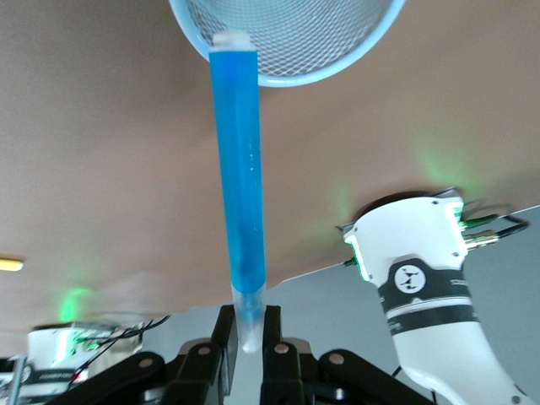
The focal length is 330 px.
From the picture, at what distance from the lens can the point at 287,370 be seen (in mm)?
103

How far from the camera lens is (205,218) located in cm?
47.0

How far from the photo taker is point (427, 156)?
1.290 ft

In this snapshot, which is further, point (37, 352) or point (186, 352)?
point (37, 352)

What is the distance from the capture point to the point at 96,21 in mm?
211

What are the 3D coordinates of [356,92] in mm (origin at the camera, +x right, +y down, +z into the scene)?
(75, -99, 290)

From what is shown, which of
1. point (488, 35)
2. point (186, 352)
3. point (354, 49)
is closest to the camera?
point (186, 352)

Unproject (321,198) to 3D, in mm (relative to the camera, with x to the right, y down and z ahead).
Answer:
(70, -7, 457)

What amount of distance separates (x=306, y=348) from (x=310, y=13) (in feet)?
0.524

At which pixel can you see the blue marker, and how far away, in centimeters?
(238, 169), 10.5 centimeters

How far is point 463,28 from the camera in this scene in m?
0.245

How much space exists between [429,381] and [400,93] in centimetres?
33.2

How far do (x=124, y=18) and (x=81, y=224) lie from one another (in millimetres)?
324

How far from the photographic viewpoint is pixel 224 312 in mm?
150

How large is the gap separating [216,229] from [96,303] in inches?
19.99

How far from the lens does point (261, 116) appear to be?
0.997ft

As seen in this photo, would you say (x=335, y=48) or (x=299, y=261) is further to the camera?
(x=299, y=261)

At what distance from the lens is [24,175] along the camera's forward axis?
13.45 inches
